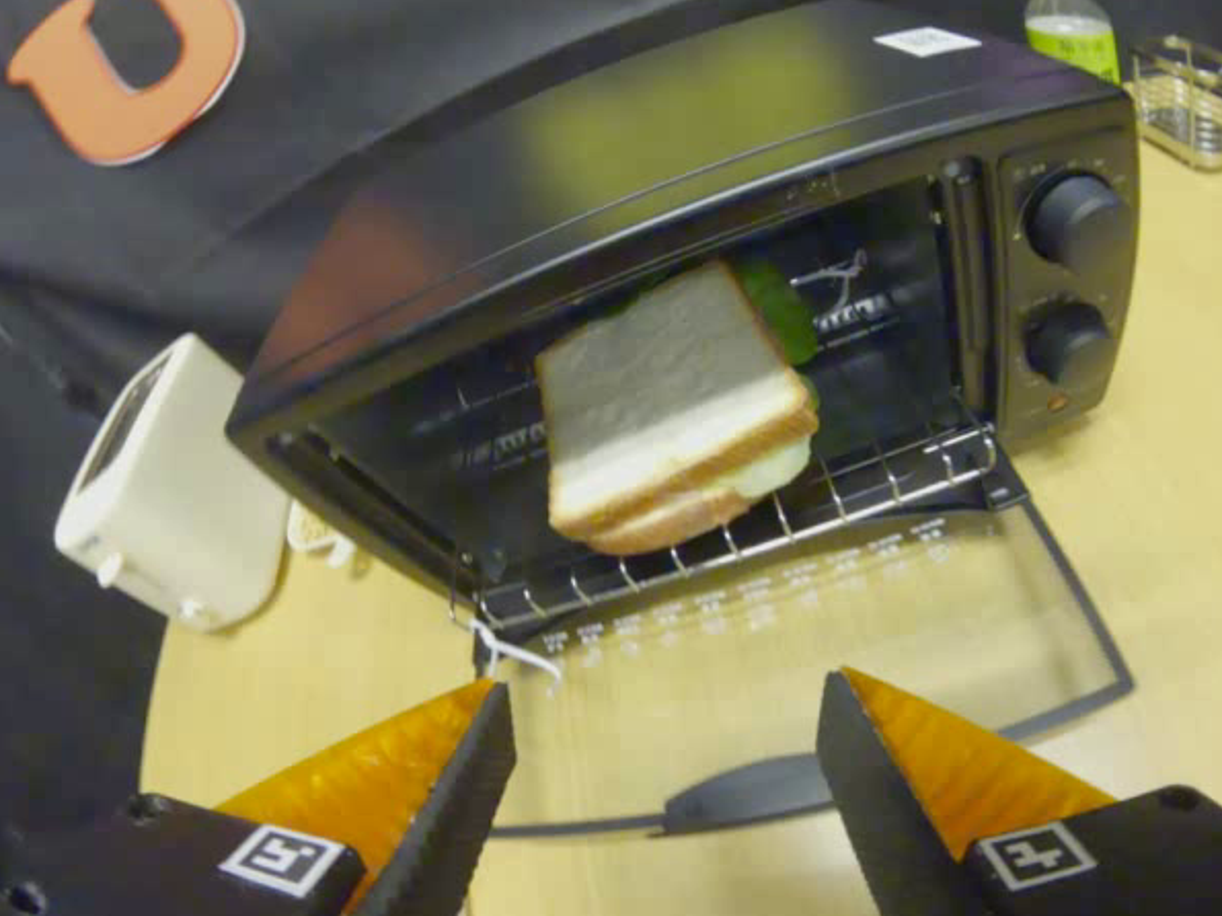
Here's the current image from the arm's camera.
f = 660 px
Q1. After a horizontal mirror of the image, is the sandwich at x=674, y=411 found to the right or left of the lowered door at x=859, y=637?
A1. right

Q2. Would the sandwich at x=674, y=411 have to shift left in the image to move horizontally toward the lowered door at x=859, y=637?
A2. no

